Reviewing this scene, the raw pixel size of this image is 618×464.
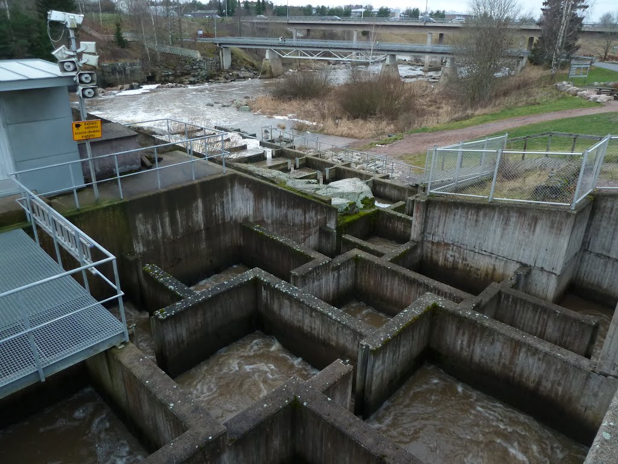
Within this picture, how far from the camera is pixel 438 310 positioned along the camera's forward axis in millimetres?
9406

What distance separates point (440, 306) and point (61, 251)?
853 centimetres

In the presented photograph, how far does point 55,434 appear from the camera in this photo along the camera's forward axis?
26.5 ft

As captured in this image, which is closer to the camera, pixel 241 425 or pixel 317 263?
pixel 241 425

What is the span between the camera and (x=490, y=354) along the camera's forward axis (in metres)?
8.82

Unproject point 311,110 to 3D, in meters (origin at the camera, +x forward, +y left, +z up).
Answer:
(39.69, -0.24, 10.61)

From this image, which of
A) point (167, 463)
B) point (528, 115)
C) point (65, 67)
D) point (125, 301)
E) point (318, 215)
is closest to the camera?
point (167, 463)

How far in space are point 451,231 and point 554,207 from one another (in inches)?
102

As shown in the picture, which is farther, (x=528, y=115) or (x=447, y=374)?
(x=528, y=115)

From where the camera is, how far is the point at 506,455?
25.7 feet

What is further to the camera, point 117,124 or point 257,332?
point 117,124

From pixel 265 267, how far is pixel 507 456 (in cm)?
795

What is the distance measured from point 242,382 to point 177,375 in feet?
4.76

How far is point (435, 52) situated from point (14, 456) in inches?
2084

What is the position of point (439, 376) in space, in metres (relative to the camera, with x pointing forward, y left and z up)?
(9.62, -2.76, -3.07)

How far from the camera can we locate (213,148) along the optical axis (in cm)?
2180

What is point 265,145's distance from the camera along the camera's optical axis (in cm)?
2559

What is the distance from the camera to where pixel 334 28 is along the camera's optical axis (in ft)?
237

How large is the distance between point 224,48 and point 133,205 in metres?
64.4

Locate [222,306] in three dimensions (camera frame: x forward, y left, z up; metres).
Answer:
(10.05, 1.92, -1.64)

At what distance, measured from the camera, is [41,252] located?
8625 millimetres

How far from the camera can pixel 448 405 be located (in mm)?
8898

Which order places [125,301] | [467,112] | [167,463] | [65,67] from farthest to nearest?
[467,112], [125,301], [65,67], [167,463]
